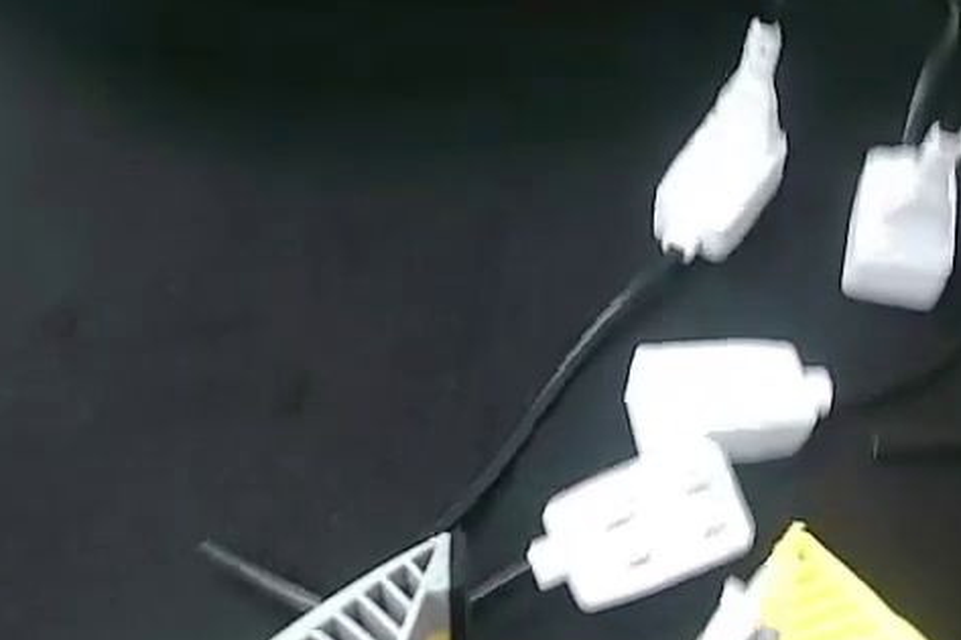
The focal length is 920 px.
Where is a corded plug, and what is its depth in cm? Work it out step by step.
Location: (661, 519)
Edge pixels: (533, 573), (738, 485)
Size in the image = sqrt((738 - 533)^2 + (573 - 485)^2) = 223 px
Real size ≈ 5.7 cm
Distance = focal length * real size / size in the image = 920 * 5.7 / 223 = 23.5 cm
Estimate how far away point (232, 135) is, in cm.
34.4
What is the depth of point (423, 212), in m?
0.318
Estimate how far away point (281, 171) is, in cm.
33.3
